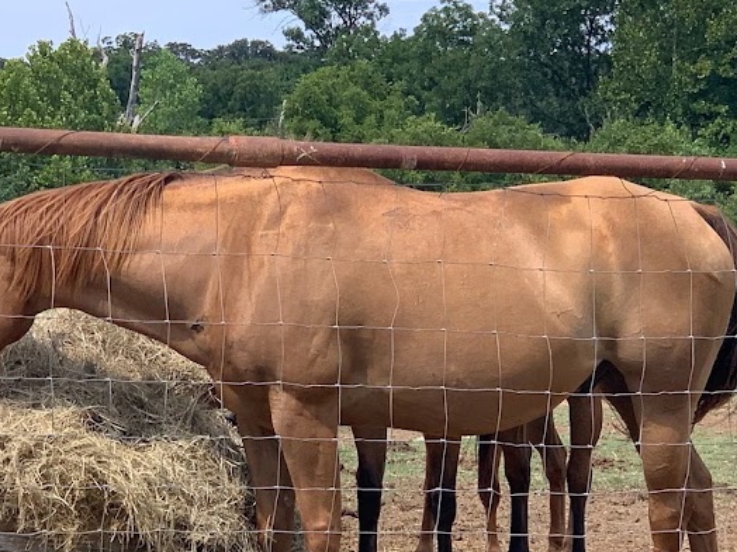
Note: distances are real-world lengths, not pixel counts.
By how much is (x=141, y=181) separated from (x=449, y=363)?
139 cm

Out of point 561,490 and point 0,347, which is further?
point 561,490

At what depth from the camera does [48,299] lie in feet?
17.5

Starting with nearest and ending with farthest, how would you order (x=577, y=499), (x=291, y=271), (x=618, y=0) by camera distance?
1. (x=291, y=271)
2. (x=577, y=499)
3. (x=618, y=0)

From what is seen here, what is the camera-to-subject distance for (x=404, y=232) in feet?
17.6

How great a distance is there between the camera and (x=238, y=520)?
18.2 feet

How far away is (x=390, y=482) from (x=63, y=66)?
37988mm

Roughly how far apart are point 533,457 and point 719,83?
4771cm

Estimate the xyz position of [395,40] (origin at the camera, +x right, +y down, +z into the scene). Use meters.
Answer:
(1.29, -11.23, 67.10)

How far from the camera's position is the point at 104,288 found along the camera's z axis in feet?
17.6

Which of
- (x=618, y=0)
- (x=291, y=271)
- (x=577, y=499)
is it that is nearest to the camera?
(x=291, y=271)

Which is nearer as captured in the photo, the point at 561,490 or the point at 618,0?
the point at 561,490

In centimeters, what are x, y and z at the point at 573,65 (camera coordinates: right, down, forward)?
(888, -917, 6168)

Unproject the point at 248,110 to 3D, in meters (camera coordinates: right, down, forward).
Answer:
(-5.91, -8.14, 68.86)

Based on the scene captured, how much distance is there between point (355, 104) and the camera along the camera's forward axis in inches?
2094

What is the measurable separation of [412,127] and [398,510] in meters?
33.4

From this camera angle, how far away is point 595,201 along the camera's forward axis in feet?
18.3

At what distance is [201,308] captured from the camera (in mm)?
5278

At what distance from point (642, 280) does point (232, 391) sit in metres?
1.64

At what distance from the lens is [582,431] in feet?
21.1

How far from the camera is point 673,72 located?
54.1m

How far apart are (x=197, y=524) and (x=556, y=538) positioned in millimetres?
2440

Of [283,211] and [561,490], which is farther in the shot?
[561,490]
